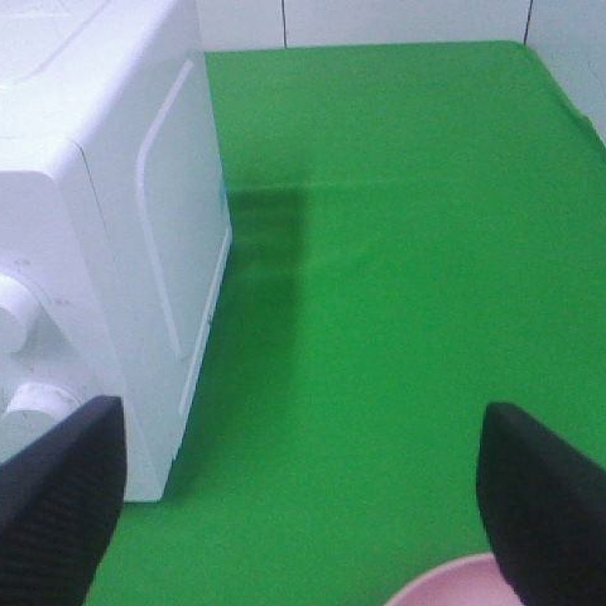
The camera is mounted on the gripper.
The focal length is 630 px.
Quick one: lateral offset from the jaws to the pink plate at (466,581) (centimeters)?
9.0 cm right
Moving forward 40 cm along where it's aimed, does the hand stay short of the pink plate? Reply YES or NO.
NO
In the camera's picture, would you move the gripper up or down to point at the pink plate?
down
